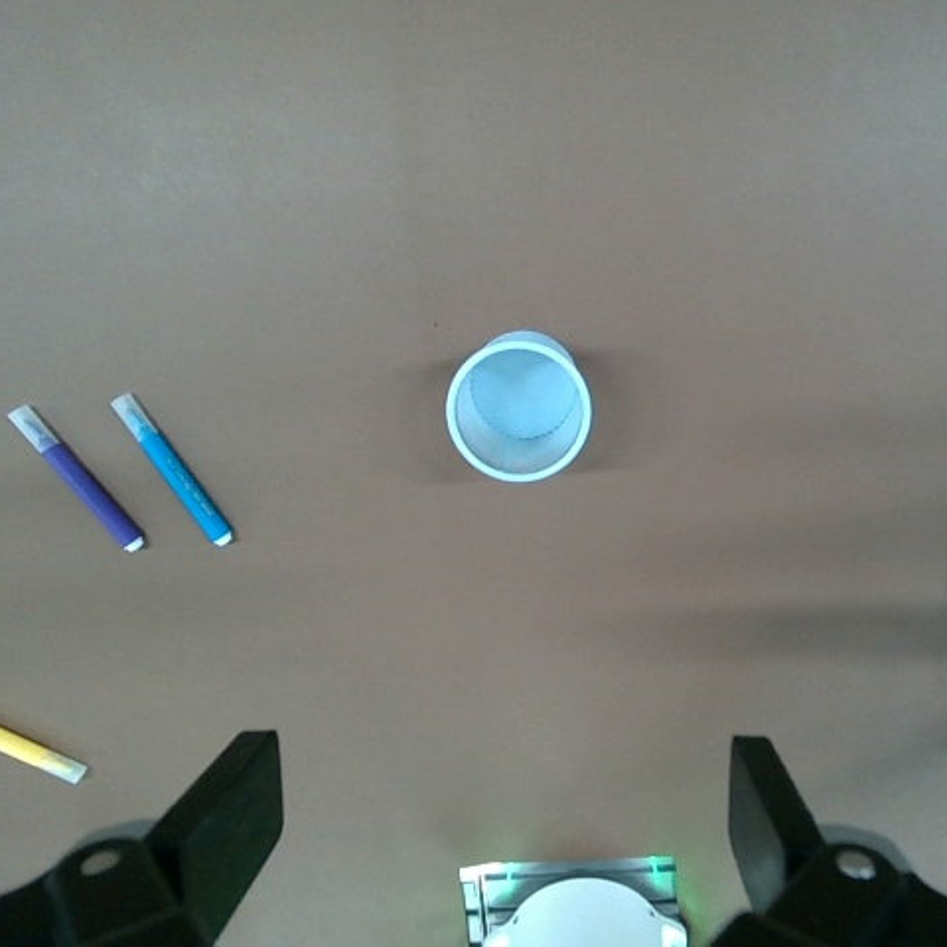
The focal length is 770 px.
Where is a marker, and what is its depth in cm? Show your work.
Location: (58, 454)
Endpoints: (18, 409), (140, 548)
Apparent size = √((140 - 18)² + (548 - 409)²) = 185 px
Actual size ≈ 13.5 cm
Distance = focal length × actual size / apparent size = 770 × 13.5 / 185 = 56.2 cm
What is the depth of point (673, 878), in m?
0.700
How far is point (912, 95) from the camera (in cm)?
51.1
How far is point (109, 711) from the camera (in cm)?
64.6
